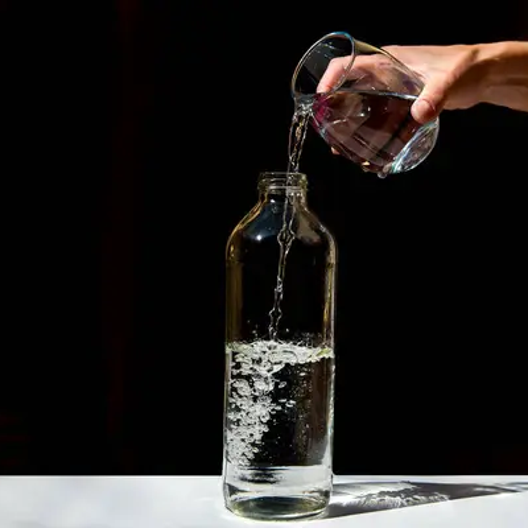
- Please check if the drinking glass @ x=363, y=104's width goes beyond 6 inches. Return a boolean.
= false
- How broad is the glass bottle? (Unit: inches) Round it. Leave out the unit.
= 3
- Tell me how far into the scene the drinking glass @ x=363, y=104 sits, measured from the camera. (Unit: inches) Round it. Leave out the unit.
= 44
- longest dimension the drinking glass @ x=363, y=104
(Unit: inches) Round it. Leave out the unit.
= 5
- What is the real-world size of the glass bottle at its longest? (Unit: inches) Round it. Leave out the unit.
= 11
